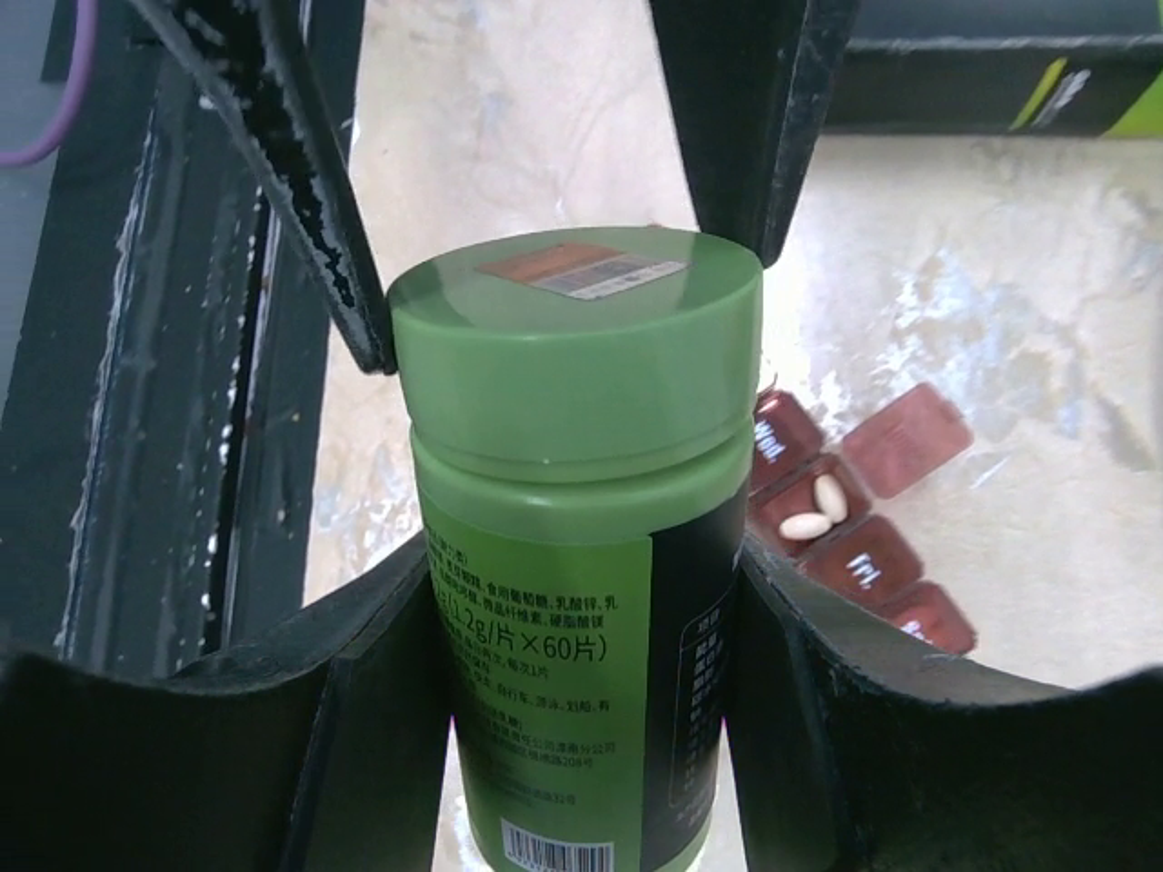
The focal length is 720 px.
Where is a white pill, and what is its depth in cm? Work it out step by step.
Pixel: (829, 495)
Opposite edges: (823, 477), (837, 522)
Apparent size = sqrt((837 - 823)^2 + (522 - 477)^2) = 47 px
Real size ≈ 1.8 cm
Depth = focal length * real size / apparent size = 720 * 1.8 / 47 = 27.6 cm
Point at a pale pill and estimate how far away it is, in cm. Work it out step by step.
Pixel: (809, 525)
Opposite edges: (780, 526), (829, 526)
Apparent size = 829 - 780 = 49 px
Real size ≈ 1.8 cm
Depth = focal length * real size / apparent size = 720 * 1.8 / 49 = 26.4 cm
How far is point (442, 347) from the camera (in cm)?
7.9
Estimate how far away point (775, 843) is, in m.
0.098
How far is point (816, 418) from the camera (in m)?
0.289
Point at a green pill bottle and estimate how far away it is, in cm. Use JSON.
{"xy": [578, 364], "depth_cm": 7.5}
